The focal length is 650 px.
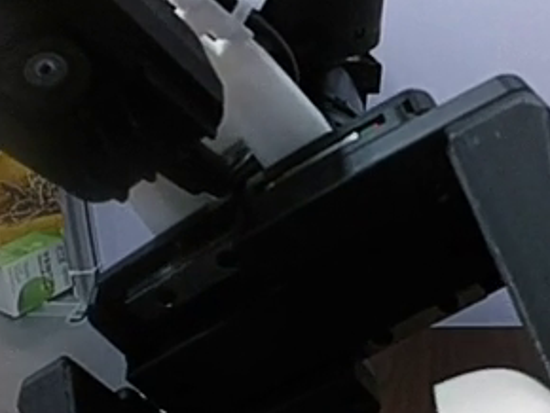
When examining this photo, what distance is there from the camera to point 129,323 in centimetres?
15.7

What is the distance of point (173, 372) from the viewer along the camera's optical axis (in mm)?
160

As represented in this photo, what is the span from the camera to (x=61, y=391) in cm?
13.7

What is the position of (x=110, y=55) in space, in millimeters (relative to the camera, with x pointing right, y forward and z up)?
(-26, 99, 24)

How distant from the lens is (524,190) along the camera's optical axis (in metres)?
0.100

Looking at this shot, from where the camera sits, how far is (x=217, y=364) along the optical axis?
0.522ft

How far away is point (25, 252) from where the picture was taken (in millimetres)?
810

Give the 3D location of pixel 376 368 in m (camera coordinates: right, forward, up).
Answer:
(0.100, 0.627, -0.163)

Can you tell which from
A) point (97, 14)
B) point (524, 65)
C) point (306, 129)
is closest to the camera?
point (97, 14)

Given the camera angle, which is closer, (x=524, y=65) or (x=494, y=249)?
(x=494, y=249)

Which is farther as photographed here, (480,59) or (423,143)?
(480,59)

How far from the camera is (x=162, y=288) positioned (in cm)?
15.1

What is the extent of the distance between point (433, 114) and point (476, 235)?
0.034 metres

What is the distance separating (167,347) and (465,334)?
1.906ft

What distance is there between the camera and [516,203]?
0.327 ft

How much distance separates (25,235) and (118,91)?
2.723 ft

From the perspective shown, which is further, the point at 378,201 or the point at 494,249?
the point at 378,201

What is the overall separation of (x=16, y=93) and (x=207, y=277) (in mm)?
66

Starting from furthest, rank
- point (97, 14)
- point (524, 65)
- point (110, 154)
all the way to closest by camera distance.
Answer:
point (524, 65) → point (110, 154) → point (97, 14)

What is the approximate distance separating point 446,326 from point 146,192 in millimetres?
609

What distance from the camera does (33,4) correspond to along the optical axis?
0.292 ft

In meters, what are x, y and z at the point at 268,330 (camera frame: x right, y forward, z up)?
(-0.002, 0.154, -0.030)

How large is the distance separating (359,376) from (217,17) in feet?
0.306
